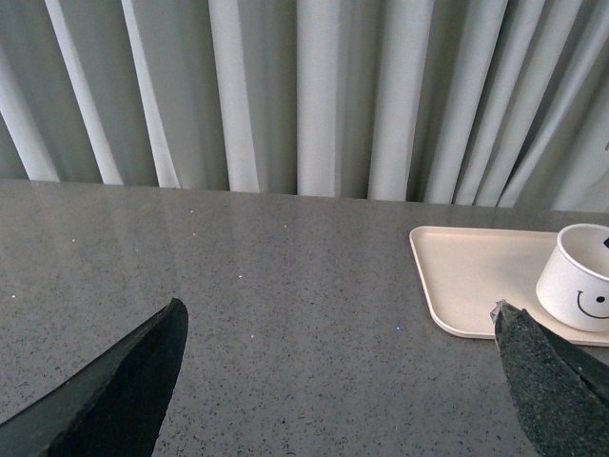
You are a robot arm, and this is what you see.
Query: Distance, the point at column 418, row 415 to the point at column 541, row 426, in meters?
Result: That's roughly 0.279 meters.
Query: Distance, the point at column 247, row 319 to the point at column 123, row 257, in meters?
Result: That's roughly 0.225 meters.
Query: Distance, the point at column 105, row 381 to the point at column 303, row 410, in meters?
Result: That's roughly 0.295 meters.
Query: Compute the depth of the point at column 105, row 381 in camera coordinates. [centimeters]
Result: It's about 6.9 centimeters away.
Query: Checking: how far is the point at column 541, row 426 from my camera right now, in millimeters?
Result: Roughly 81 millimeters.
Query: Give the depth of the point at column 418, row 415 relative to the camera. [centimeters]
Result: Estimated at 32.9 centimeters.
